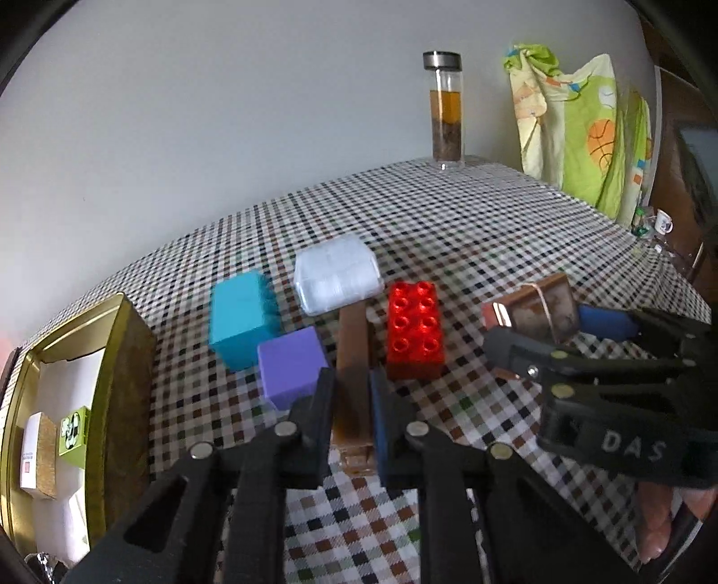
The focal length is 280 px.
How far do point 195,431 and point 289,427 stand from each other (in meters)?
0.10

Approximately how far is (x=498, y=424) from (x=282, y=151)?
41.5 cm

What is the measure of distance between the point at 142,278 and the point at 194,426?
9.92 inches

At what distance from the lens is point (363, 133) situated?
1.256 feet

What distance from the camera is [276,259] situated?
0.26m

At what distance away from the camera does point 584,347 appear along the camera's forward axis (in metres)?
0.14

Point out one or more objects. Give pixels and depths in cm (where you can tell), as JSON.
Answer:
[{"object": "gold tray", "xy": [119, 373], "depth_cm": 12.8}, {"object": "green box", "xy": [74, 430]}, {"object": "white packet", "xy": [337, 280], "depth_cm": 16.3}, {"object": "white box", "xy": [35, 454]}]

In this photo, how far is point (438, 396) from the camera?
0.14m

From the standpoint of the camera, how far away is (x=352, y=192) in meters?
0.36

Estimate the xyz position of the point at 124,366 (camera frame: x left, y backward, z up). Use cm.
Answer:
(15.4, -13.6, -4.0)

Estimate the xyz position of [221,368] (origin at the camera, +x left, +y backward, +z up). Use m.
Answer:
(0.088, -0.169, -0.042)

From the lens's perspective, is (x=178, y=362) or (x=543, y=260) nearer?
(x=178, y=362)

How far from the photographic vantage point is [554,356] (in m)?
0.08

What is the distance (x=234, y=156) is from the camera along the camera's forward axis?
0.33 m

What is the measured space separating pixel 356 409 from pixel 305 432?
1.43 inches

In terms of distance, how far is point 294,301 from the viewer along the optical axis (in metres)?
0.21

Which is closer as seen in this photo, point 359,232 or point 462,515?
point 462,515

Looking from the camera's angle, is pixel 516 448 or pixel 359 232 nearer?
pixel 516 448
